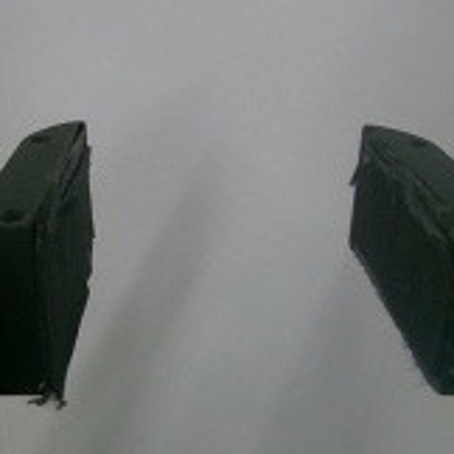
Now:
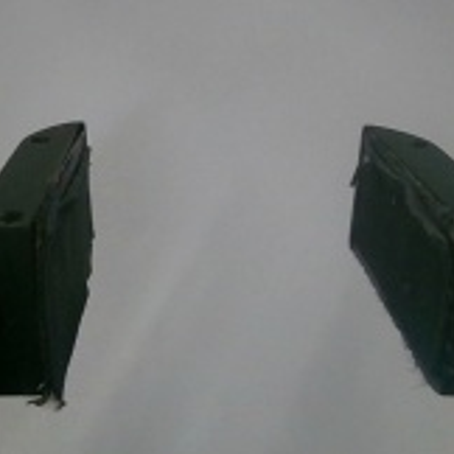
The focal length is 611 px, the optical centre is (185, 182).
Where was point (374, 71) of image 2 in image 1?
[413, 52]
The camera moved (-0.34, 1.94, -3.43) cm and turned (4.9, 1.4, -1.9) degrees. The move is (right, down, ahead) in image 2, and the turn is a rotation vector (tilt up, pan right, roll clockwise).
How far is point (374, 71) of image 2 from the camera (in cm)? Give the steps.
Same point in image 1: (413, 52)
Lens distortion: small
Corrected for the turn = (413, 52) rotated by (-4.9, -1.4, 1.9) degrees = (396, 114)
Shift in y = 114 − 71 = 43 px
Pixels from centre = 114 − 182 = -68 px
Depth = (focal length × move down − pixels from centre × move ahead) ÷ shift = (611 × 1.94 − (-68) × (-3.43)) ÷ 43 = (1185.34 − 233.24) ÷ 43 = 952.1 ÷ 43 = 22.1 cm
